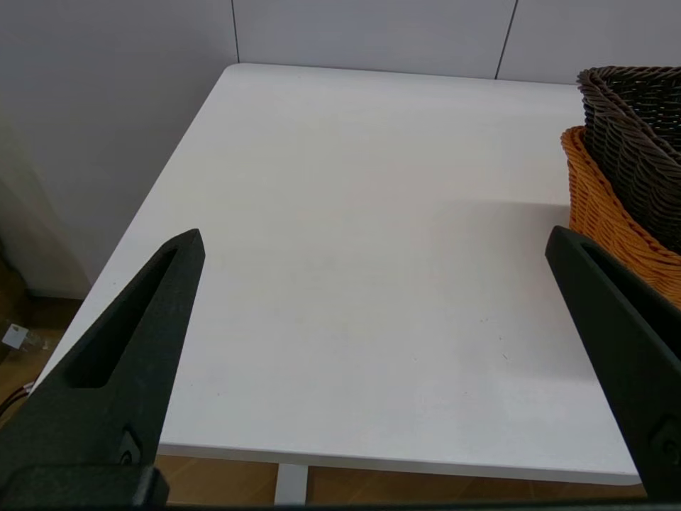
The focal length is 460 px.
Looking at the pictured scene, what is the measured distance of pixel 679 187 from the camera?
28.9cm

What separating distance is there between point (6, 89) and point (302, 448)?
32.41 inches

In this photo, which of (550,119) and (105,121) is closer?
(550,119)

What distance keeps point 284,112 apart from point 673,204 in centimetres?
45.3

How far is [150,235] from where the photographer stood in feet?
1.352

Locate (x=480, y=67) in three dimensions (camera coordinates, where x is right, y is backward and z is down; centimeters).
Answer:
(22.3, -72.4, -29.8)

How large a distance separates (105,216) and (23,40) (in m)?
0.345

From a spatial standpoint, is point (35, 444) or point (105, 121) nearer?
point (35, 444)

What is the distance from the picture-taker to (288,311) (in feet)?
1.176

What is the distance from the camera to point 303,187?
48.4 centimetres

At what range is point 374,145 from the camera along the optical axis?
21.94 inches

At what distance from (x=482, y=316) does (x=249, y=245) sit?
0.209m

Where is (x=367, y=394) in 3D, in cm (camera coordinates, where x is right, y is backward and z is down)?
(1.9, -30.9, 9.5)

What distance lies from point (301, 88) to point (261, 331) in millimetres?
436

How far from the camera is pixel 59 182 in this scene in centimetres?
89.3

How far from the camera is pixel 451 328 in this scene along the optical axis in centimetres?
35.5

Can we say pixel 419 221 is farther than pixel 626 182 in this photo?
Yes

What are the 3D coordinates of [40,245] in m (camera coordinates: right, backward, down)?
(-0.665, -1.021, -0.021)

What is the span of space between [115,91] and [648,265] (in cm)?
78.7

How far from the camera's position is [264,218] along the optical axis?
0.440 meters

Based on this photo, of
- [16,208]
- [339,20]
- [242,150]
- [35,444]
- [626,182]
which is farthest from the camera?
[16,208]

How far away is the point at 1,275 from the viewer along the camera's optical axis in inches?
40.65

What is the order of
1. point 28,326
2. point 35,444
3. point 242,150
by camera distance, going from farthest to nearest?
point 28,326 → point 242,150 → point 35,444
